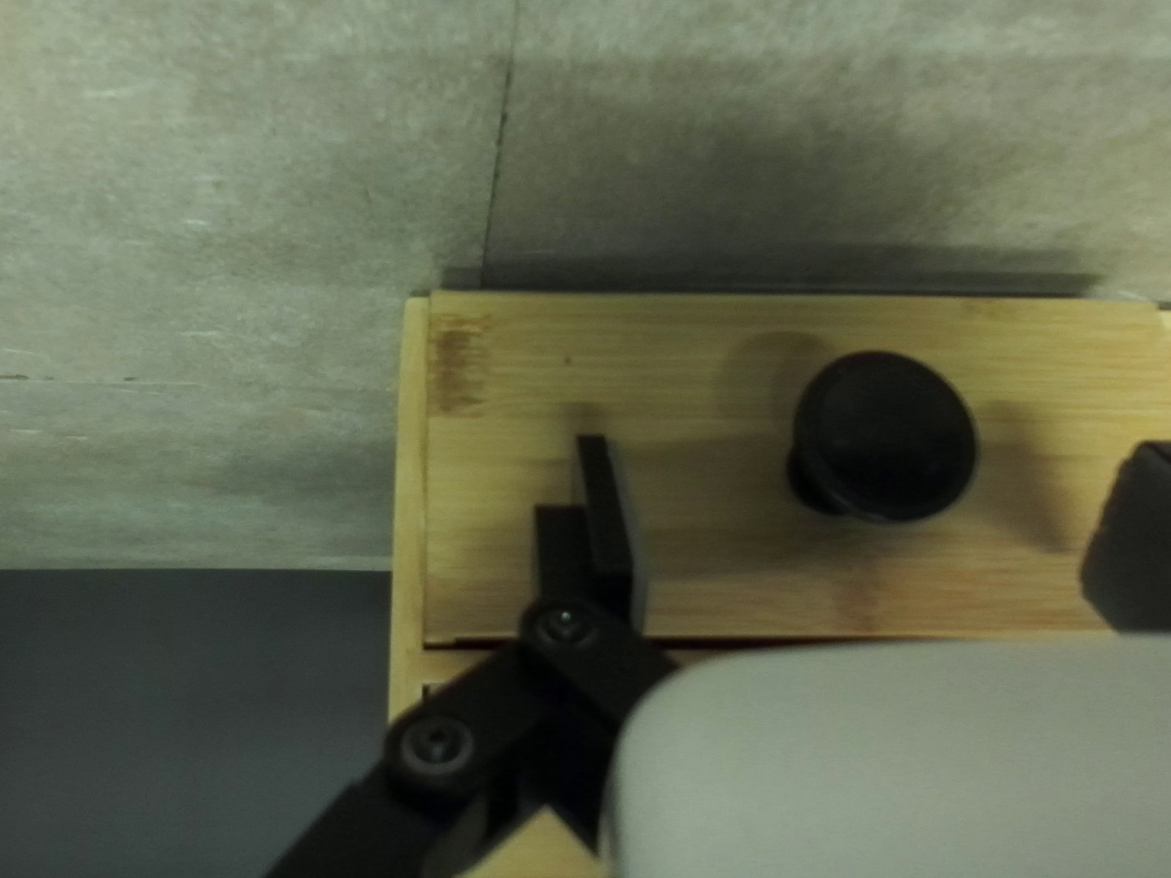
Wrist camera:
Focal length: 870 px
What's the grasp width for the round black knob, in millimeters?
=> 33
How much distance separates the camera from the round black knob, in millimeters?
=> 161
